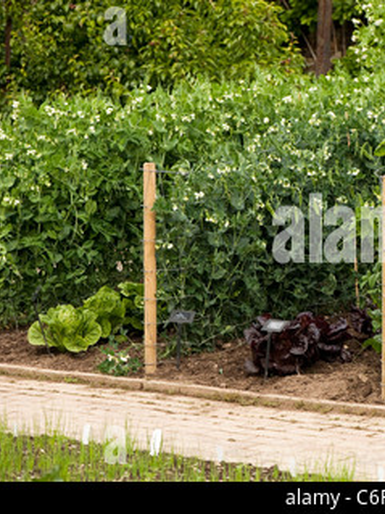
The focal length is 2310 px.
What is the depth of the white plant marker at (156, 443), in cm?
1190.2
